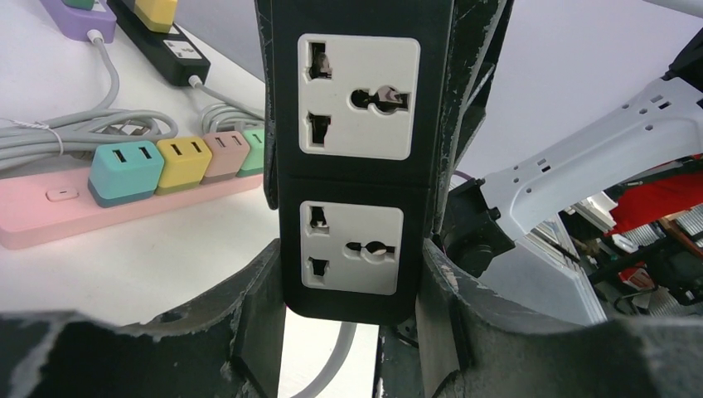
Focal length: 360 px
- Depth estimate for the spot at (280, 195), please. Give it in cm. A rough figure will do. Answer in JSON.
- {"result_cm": 12}
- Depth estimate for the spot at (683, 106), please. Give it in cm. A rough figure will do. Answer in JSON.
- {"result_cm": 29}
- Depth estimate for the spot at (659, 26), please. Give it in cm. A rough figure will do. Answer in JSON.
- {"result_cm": 53}
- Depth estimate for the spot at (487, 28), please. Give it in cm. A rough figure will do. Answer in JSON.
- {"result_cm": 10}
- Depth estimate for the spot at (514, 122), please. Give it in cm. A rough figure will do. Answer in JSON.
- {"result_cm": 66}
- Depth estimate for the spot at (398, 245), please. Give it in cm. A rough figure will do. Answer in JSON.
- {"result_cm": 12}
